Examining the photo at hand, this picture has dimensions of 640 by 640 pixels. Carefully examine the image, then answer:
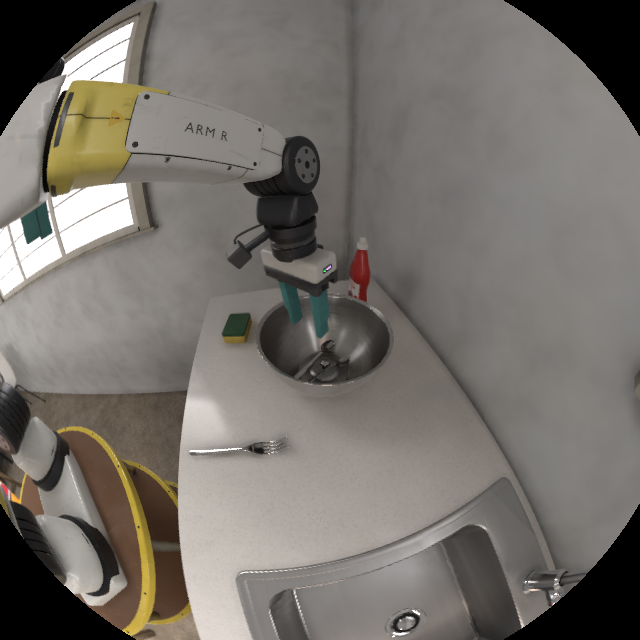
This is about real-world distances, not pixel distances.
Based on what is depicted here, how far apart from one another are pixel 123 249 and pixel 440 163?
130.2cm

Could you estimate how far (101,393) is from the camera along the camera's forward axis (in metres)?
1.237

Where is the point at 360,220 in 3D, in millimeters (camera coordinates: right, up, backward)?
(171, 420, -864)

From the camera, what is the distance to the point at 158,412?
4.058ft

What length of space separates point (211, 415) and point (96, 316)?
1285mm

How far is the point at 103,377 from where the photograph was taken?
3.770 ft

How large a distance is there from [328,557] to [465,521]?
23.2 cm

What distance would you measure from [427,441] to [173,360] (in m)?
1.470

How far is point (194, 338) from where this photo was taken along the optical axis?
117.5 cm

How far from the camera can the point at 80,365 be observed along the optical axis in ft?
3.337

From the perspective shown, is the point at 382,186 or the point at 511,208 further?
the point at 382,186

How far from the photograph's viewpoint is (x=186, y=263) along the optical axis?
910mm

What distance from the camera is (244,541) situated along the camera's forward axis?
0.667 ft

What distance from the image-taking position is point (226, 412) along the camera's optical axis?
396mm

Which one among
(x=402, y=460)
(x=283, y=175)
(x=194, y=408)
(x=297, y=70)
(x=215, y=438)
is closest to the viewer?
(x=283, y=175)

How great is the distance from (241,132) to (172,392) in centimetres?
181.0

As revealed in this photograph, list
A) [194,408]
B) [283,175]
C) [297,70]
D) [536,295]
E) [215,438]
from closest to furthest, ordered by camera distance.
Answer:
[283,175]
[536,295]
[215,438]
[194,408]
[297,70]

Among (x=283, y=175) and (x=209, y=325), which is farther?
(x=209, y=325)

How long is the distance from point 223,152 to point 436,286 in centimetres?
52.0

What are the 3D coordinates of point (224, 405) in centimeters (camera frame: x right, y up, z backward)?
(-19.8, -17.8, -40.9)

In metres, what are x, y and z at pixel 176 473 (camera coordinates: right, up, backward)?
(-0.870, -0.930, -0.919)

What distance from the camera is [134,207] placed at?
649 mm

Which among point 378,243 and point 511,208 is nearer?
point 511,208
